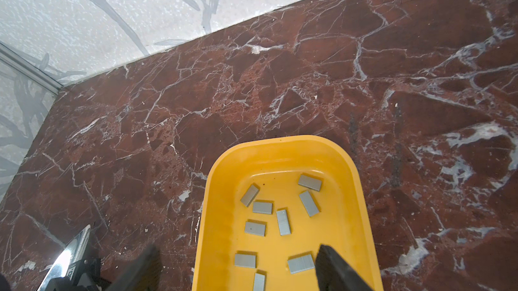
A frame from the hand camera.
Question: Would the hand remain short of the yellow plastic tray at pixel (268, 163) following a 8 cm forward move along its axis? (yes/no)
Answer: yes

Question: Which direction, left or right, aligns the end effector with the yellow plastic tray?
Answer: right

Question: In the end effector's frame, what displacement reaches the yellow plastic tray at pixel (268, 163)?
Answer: right 4.7 cm, then down 8.1 cm, then forward 18.0 cm

